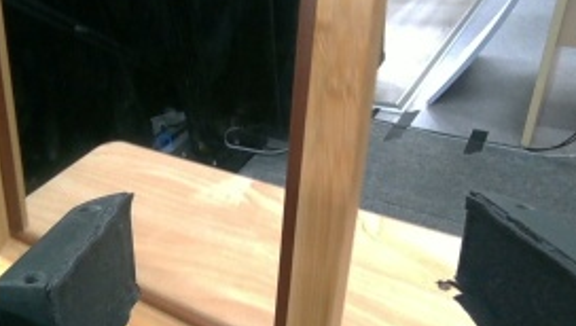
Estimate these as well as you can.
depth of the point at [407, 202] = 1326 mm
camera-to-point at [293, 172] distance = 160 mm
camera range to the point at [483, 185] = 1359 mm
range to the point at [174, 269] = 213 mm
